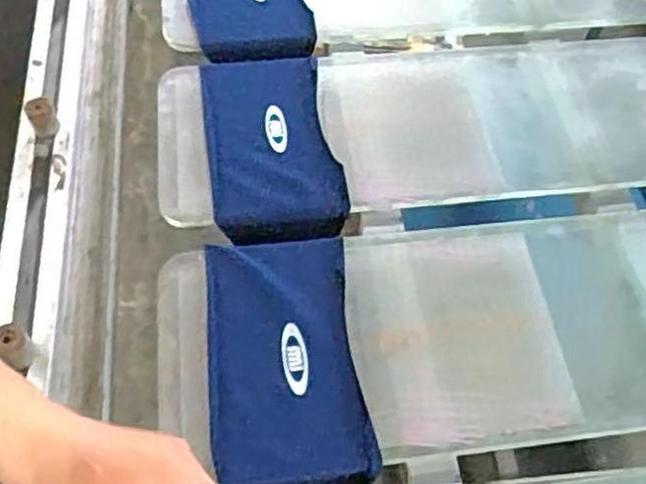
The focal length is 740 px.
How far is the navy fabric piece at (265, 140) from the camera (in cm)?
74.9
